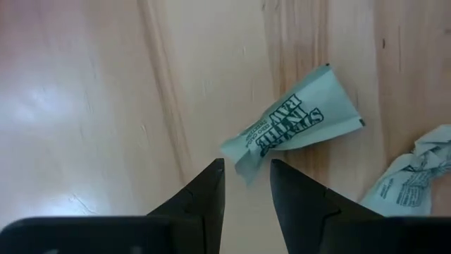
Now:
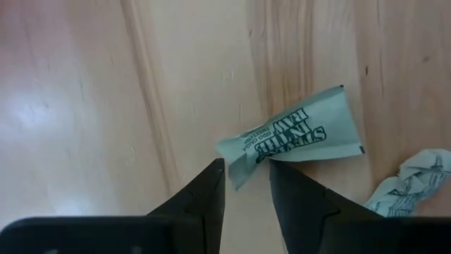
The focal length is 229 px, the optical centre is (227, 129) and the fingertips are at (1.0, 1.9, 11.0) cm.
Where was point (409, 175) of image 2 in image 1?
[424, 150]
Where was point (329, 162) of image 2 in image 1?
[337, 140]
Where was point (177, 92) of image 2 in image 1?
[190, 74]
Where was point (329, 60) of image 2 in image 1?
[345, 33]
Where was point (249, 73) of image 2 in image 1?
[262, 48]
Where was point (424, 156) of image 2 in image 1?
[440, 131]
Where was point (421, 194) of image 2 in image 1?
[437, 169]
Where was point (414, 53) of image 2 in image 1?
[434, 24]
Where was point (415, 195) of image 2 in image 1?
[430, 171]
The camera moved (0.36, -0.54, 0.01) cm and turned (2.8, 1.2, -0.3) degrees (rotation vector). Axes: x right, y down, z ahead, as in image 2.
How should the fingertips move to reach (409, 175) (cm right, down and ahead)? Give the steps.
Same point in image 1: (424, 150)
Lens distortion: small
Corrected for the turn = (424, 150) rotated by (-2.8, -1.2, 0.3) degrees = (417, 162)
Parallax in y = 162 - 175 = -13 px
Pixels from centre = 162 - 129 = 33 px
Depth = (focal length · move down - pixels from centre · move ahead) / parallax = (229 · (-0.54) - 33 · 0.01) / (-13) = (-123.66 - 0.33) / (-13) = -123.99 / (-13) = 9.5 cm
Right of the camera = (x - centre x) · depth / focal length = (409 - 227) · 9.5 / 229 = 7.6 cm
Down from the camera = (y - centre y) · depth / focal length = (175 - 129) · 9.5 / 229 = 1.9 cm
From the fingertips = (right, down, depth) - fingertips = (7.6, 1.9, 9.5) - (1.0, 1.9, 11.0) = (6.6, 0.0, -1.5) cm
If I closed now, would that point be between the fingertips? no
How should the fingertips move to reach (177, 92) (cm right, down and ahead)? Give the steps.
Same point in image 1: (190, 74)
Lens distortion: small
Corrected for the turn = (190, 74) rotated by (-2.8, -1.2, 0.3) degrees = (186, 85)
Parallax in x = 186 - 177 = 9 px, too small to triangulate
Estimated depth ≈ 11.1 cm
Right of the camera = (x - centre x) · depth / focal length = (177 - 227) · 11.1 / 229 = -2.4 cm
Down from the camera = (y - centre y) · depth / focal length = (92 - 129) · 11.1 / 229 = -1.8 cm
From the fingertips = (right, down, depth) - fingertips = (-2.4, -1.8, 11.1) - (1.0, 1.9, 11.0) = (-3.4, -3.7, 0.1) cm
If I closed now, would that point be between the fingertips? no
